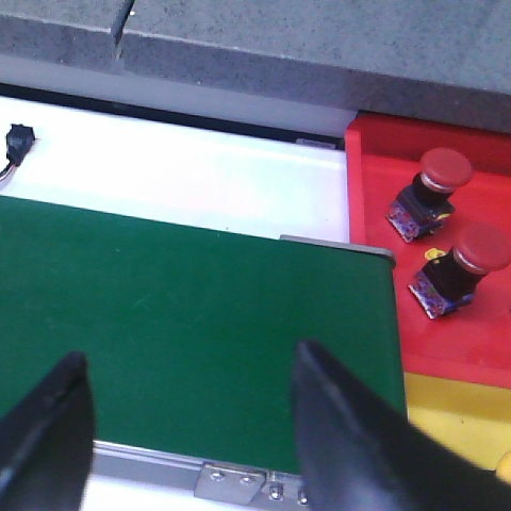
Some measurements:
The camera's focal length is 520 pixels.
- TCP to the red cap near (447, 169) along tool axis: 11.4 inches.
- jaw tips to the red tray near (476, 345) forward along the approach axis: 9.6 inches.
- the red tray left-right relation to gripper: Right.
- sideways offset of the red cap near (447, 169) from fingertips: Right by 7.4 inches.
